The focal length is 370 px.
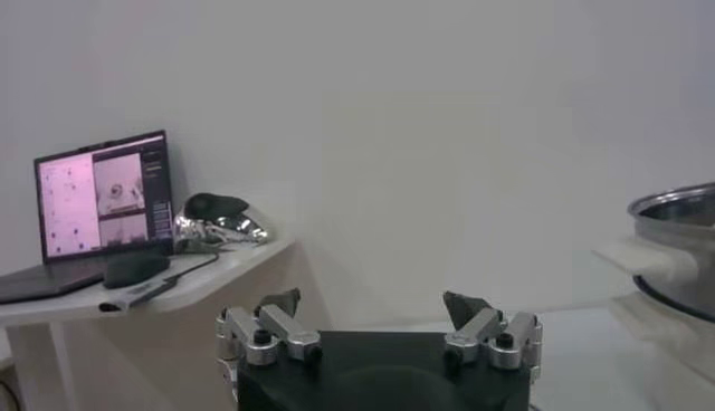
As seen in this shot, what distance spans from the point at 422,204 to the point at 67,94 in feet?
2.915

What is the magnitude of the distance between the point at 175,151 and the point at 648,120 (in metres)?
0.912

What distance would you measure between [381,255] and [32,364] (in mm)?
800

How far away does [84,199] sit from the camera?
856 millimetres

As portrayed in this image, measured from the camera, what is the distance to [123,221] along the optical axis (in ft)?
2.690

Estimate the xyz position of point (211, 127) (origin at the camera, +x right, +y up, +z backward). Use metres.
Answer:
(-0.315, 0.181, -0.794)

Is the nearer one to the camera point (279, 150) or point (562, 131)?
point (562, 131)

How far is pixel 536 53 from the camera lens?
0.628 m

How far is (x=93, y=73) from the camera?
860mm

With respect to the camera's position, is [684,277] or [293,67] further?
[293,67]

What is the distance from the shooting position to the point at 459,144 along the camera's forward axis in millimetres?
671

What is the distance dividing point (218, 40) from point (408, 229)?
0.560m

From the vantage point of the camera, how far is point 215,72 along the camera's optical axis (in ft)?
2.564

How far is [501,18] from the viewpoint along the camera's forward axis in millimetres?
636

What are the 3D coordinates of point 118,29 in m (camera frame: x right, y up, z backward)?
(-0.545, 0.415, -0.833)

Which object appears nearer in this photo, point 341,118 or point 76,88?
point 341,118

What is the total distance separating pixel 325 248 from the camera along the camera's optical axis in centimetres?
75.0

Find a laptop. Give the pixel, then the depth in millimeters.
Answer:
(103, 200), 840 millimeters
